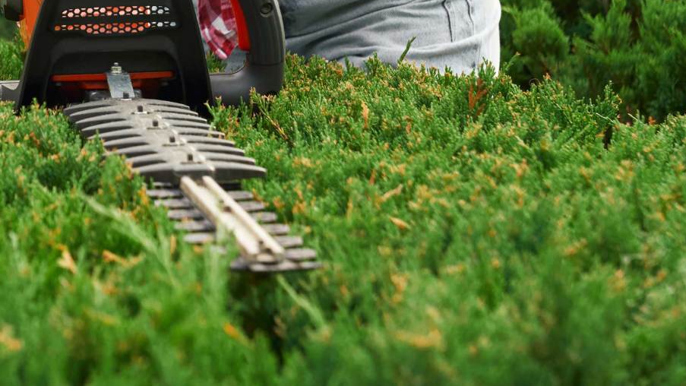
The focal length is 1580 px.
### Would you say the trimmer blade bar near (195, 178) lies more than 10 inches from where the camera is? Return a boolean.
true

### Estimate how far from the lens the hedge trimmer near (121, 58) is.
37 inches

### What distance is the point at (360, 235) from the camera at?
30 inches

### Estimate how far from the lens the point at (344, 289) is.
28 inches

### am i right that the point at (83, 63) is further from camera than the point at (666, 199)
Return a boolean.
true

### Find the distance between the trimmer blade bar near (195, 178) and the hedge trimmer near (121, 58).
7 inches

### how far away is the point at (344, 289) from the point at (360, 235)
2 inches

